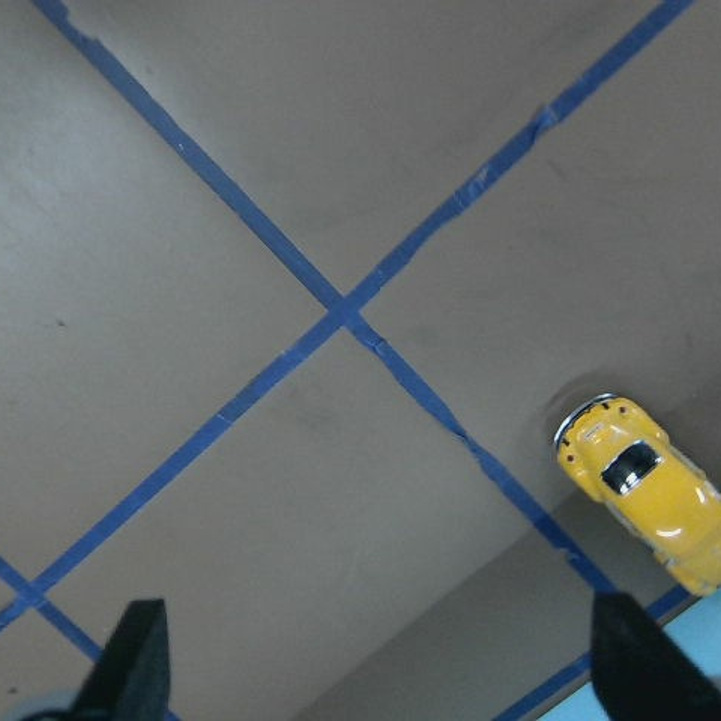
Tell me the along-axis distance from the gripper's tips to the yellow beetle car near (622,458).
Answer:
Around 0.172 m.
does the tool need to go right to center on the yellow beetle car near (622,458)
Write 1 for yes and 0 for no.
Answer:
1
